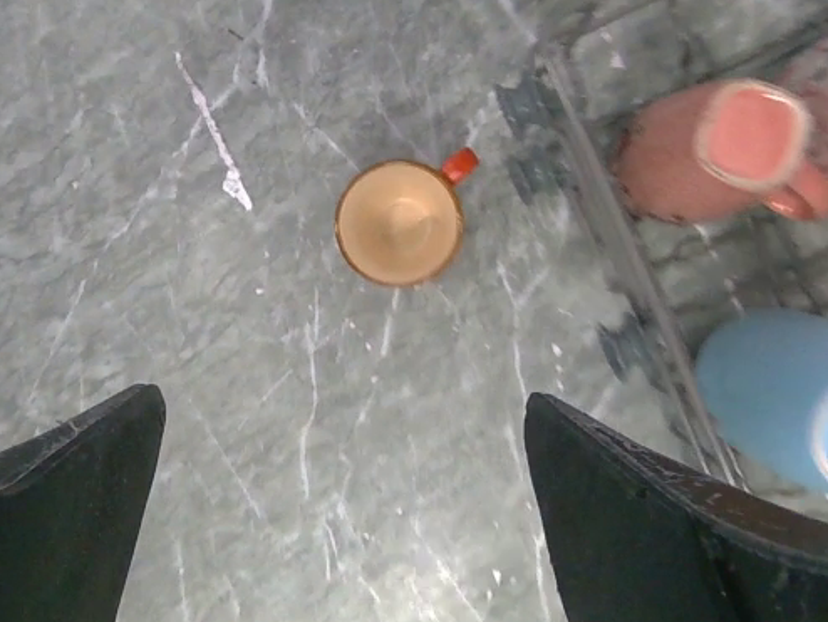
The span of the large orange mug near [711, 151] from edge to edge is 8.8 centimetres.
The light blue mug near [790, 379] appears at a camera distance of 28.1 centimetres.
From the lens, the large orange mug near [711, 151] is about 27.3 centimetres away.
